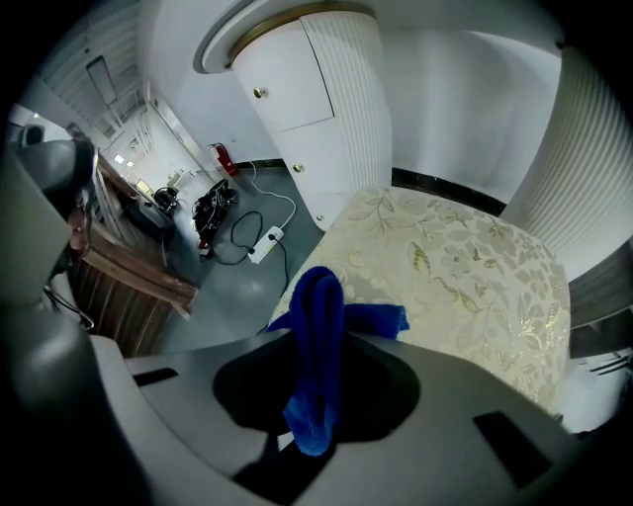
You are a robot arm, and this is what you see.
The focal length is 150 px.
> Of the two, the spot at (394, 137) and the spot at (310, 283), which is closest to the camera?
spot at (310, 283)
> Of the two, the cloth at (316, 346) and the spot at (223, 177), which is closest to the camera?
cloth at (316, 346)
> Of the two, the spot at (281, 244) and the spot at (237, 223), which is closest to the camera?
spot at (281, 244)
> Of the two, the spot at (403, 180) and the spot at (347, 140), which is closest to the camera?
spot at (347, 140)
